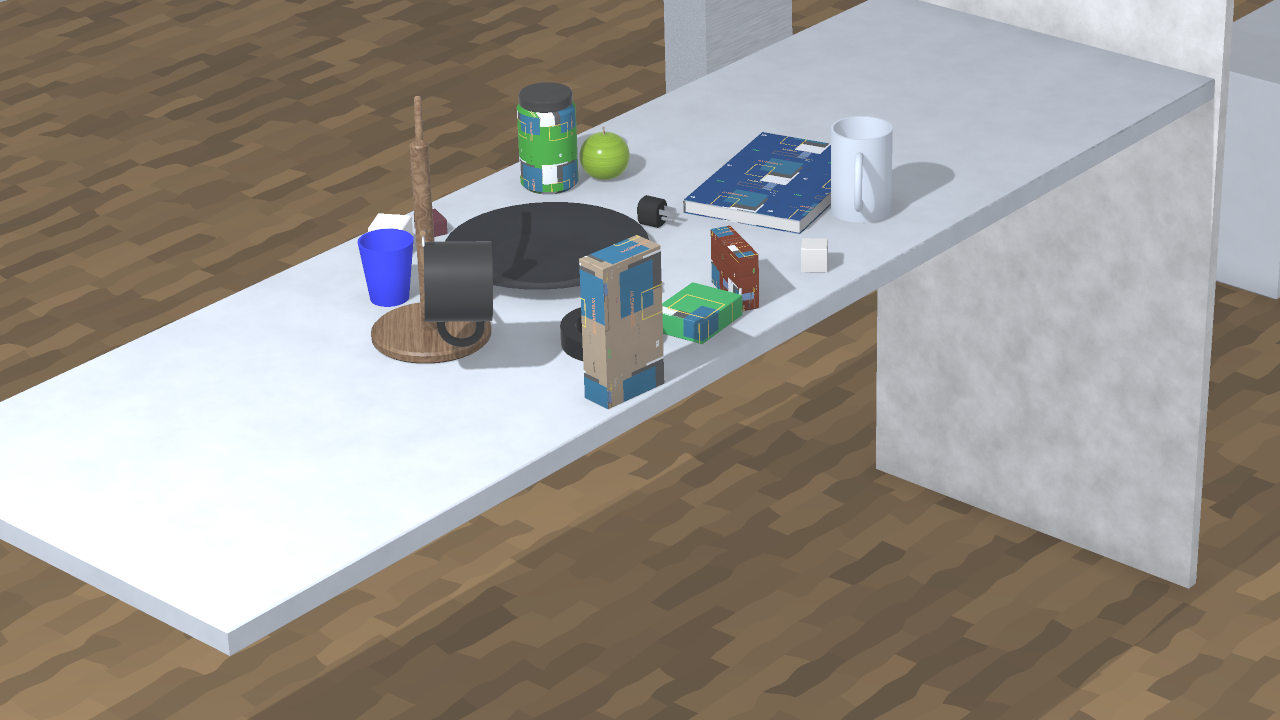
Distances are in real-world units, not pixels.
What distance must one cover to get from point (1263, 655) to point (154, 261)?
2.29m

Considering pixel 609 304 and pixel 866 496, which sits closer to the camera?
pixel 609 304

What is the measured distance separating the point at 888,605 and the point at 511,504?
659 millimetres

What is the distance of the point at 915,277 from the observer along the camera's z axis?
4.68 m

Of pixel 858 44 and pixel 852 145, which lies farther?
pixel 858 44

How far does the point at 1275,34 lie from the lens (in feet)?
17.80

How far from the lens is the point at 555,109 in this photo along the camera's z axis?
3.84 m

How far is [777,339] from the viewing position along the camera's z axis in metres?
3.56

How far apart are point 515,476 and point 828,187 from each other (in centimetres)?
77.2

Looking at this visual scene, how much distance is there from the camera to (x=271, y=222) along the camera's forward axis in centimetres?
580.1

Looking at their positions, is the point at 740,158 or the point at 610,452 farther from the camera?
the point at 610,452

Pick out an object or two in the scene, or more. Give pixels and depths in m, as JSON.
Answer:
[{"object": "cup", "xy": [387, 265], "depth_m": 3.584}, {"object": "box", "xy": [735, 266], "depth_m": 3.561}]

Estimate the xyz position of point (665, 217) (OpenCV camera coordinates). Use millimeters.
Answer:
(32, -177, 3788)

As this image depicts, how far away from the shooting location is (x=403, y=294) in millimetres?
3617

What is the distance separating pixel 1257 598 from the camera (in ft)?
14.81

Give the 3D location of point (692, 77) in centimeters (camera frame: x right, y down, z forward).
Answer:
(8.9, -47.7, 514.5)

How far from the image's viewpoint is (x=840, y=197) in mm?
3788

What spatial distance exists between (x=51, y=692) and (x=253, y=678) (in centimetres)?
28.9
